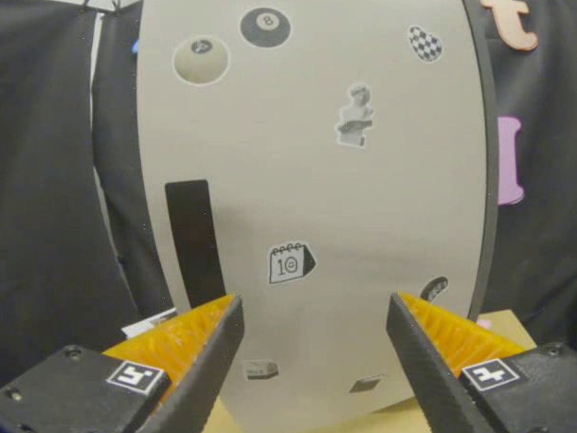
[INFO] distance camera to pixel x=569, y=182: 72.0 cm
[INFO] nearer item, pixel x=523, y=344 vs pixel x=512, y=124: pixel x=523, y=344
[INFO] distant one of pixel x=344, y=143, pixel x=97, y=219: pixel x=97, y=219
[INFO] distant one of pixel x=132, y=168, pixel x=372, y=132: pixel x=132, y=168
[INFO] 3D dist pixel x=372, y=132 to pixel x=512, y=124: 80.5 cm
